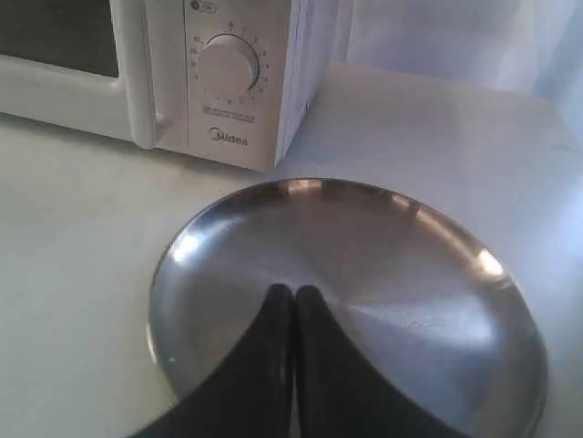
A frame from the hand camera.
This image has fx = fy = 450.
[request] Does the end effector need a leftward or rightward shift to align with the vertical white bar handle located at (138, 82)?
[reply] Left
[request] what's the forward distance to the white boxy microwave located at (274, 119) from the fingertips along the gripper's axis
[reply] 0.283 m
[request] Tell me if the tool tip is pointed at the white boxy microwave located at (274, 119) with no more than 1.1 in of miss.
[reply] Yes
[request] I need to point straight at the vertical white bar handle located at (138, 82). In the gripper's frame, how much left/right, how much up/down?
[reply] Left 0.123 m, then up 0.035 m
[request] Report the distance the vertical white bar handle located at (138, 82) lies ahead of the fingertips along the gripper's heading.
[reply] 0.281 m
